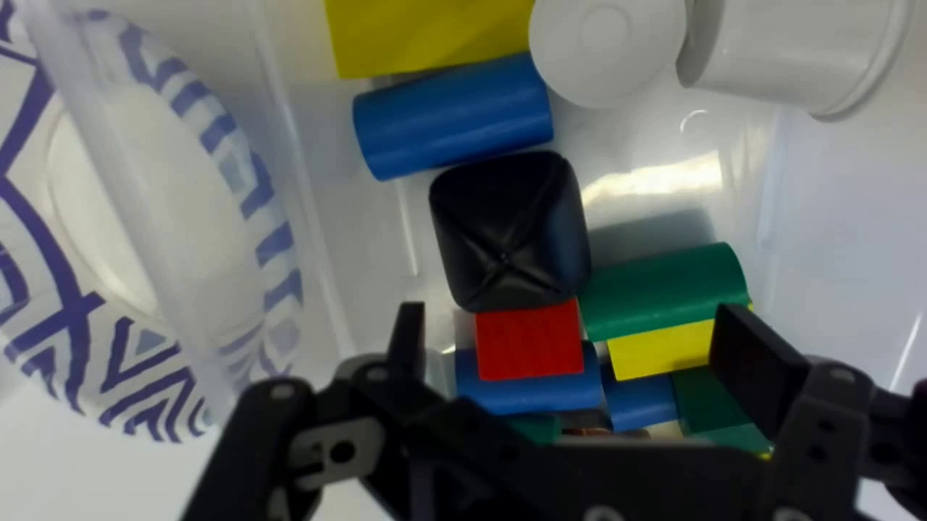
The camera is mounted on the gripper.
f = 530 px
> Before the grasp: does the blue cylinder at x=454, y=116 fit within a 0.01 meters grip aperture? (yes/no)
No
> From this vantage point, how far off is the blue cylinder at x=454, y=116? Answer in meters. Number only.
0.163
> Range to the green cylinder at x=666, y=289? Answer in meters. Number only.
0.204
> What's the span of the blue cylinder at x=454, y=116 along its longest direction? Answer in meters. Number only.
0.059
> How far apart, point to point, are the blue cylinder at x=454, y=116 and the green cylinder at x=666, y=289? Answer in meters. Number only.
0.106
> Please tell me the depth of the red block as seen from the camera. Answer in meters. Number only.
0.207
